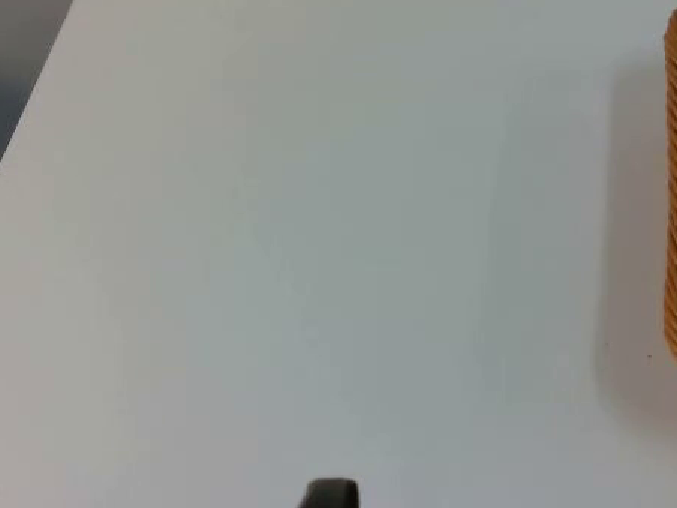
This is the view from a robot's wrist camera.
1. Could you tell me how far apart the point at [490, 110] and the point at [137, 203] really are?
about 23.8cm
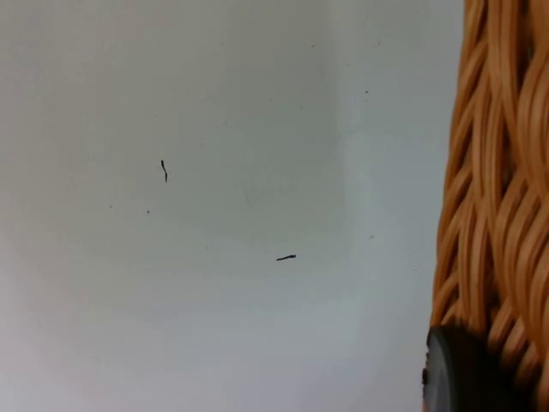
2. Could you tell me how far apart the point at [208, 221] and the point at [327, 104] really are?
about 11.3cm
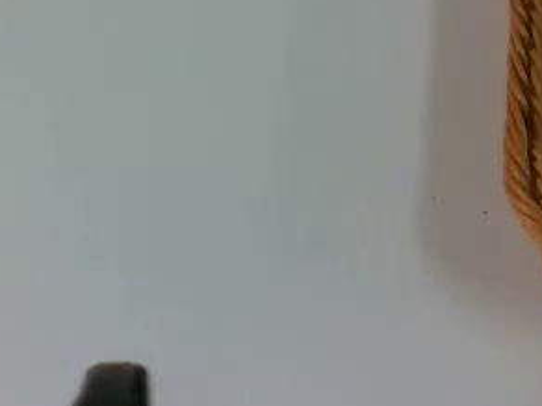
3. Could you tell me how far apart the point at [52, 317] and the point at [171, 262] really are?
about 5.4cm
